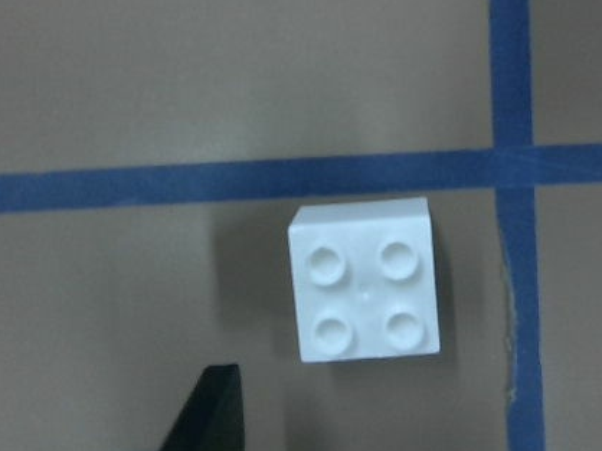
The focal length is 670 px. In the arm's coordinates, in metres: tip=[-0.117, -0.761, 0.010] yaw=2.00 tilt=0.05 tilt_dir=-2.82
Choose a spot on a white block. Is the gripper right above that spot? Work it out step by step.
White block: pixel (363, 271)
Spot straight below the gripper: (435, 352)
Gap right in the image ≈ -0.018 m
Gap up in the image ≈ 0.028 m
Image right, in the arm's axes = (cos(yaw), sin(yaw)) = (cos(2.00), sin(2.00)) = (-0.416, 0.909)
Image up, in the arm's axes = (-sin(yaw), cos(yaw)) = (-0.909, -0.416)
Move = gap right × image right + gap up × image up = -0.018 × (-0.416, 0.909) + 0.028 × (-0.909, -0.416) = (-0.018, -0.028) m
New position = tip + move = (-0.117, -0.761) + (-0.018, -0.028) = (-0.135, -0.789) m
Distance to move = √((-0.018)² + (-0.028)²) = 0.033 m
Lined up (within 0.02 m)? 0.033 ≥ 0.02, so no
